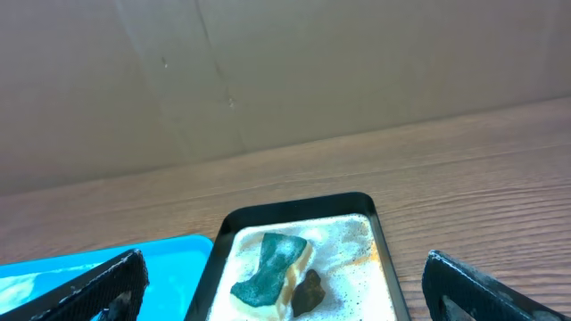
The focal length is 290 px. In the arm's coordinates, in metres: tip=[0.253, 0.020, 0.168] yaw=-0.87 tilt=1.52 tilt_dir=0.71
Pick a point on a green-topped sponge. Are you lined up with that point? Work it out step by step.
Green-topped sponge: pixel (260, 295)
Going straight down, the gripper lands: below the picture
Error right in the picture ≈ -0.056 m
Error up in the picture ≈ 0.109 m
Picture right, in the arm's axes = (cos(yaw), sin(yaw)) = (cos(-0.87), sin(-0.87)) = (0.645, -0.764)
Picture up, in the arm's axes = (-sin(yaw), cos(yaw)) = (0.764, 0.645)
Move = error right × picture right + error up × picture up = -0.056 × (0.645, -0.764) + 0.109 × (0.764, 0.645) = (0.047, 0.113) m
Goal = tip + move = (0.253, 0.020) + (0.047, 0.113) = (0.300, 0.133) m
Distance to move = √(0.047² + 0.113²) = 0.122 m
Lined up (within 0.02 m)? 0.122 ≥ 0.02, so no
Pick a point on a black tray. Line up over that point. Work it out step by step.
Black tray: pixel (326, 206)
Going straight down, the gripper lands: below the picture
Error right in the picture ≈ 0.019 m
Error up in the picture ≈ 0.232 m
Picture right, in the arm's axes = (cos(yaw), sin(yaw)) = (cos(-0.87), sin(-0.87)) = (0.645, -0.764)
Picture up, in the arm's axes = (-sin(yaw), cos(yaw)) = (0.764, 0.645)
Move = error right × picture right + error up × picture up = 0.019 × (0.645, -0.764) + 0.232 × (0.764, 0.645) = (0.190, 0.135) m
Goal = tip + move = (0.253, 0.020) + (0.190, 0.135) = (0.443, 0.155) m
Distance to move = √(0.190² + 0.135²) = 0.233 m
Lined up to begin with (within 0.02 m)? 0.233 ≥ 0.02, so no
